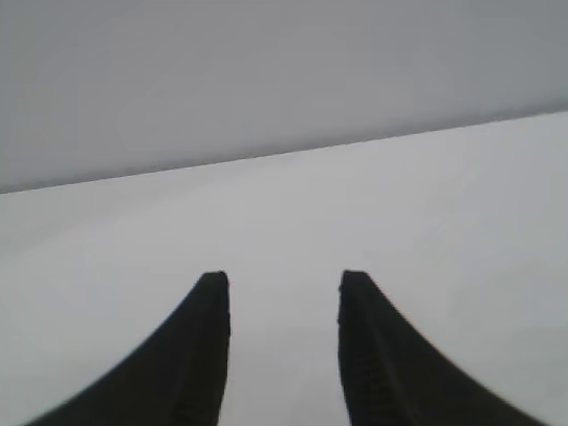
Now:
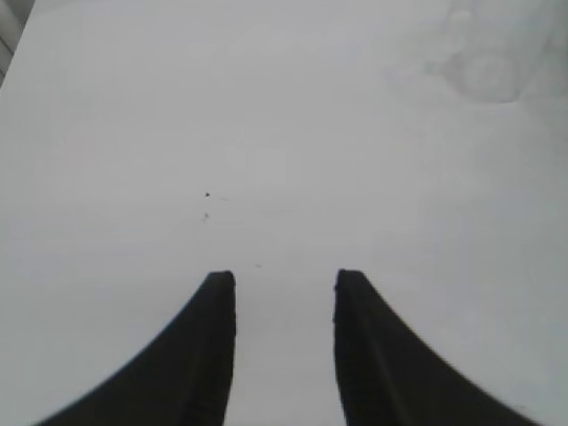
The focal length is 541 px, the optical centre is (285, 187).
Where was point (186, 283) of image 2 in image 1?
out of view
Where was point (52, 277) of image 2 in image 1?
out of view
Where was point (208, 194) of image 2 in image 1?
out of view
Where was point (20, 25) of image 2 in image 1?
out of view
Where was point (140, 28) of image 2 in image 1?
out of view
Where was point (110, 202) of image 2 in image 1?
out of view
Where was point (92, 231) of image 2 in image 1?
out of view
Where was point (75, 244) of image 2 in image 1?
out of view
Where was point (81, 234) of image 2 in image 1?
out of view
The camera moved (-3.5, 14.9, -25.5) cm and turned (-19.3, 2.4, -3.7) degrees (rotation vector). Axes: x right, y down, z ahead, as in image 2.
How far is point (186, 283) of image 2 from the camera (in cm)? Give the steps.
In image 1: out of view, so can't triangulate
Depth by eye ≈ 37.2 cm
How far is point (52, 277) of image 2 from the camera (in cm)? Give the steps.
In image 1: out of view, so can't triangulate
Depth by eye ≈ 38.3 cm
